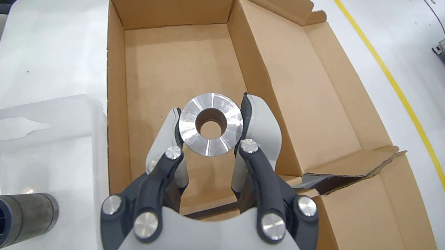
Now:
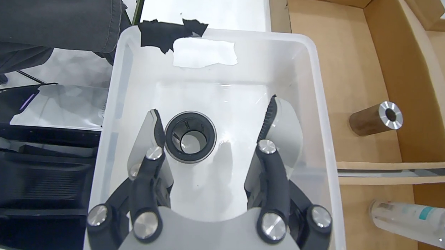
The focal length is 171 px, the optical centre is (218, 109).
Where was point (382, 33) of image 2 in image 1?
[240, 47]
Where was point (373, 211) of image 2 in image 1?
hidden
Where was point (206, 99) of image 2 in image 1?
[50, 162]
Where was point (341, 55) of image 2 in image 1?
[200, 78]
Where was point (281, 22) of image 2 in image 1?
[114, 65]
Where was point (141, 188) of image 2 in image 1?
on the gripper
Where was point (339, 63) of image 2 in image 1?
[198, 87]
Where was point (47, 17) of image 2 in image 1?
out of view
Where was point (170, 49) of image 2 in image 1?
out of view
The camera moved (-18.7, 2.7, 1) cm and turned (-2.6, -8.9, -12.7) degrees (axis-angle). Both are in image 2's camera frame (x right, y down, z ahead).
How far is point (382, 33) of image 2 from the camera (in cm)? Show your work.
Same point in image 1: (240, 47)
Lens distortion: too large to triangulate
Estimated depth ≈ 28.5 cm
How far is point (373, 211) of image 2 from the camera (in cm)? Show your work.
Same point in image 1: hidden, so can't triangulate
Estimated depth ≈ 21.1 cm
